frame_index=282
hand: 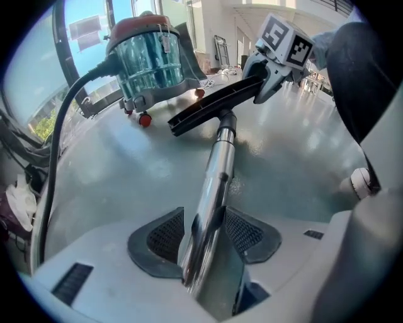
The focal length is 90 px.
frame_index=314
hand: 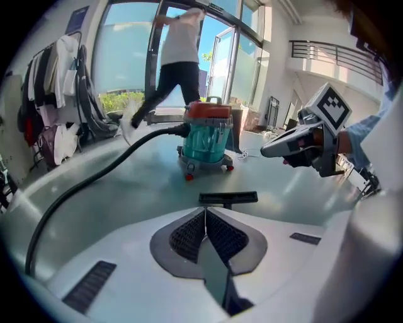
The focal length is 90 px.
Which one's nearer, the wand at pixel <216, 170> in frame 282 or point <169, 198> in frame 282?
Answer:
The wand at pixel <216, 170> in frame 282
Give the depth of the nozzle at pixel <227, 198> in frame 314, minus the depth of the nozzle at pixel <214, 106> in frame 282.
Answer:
219 millimetres
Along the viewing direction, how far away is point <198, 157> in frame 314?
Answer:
564 millimetres
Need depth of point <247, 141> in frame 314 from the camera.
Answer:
1410 millimetres
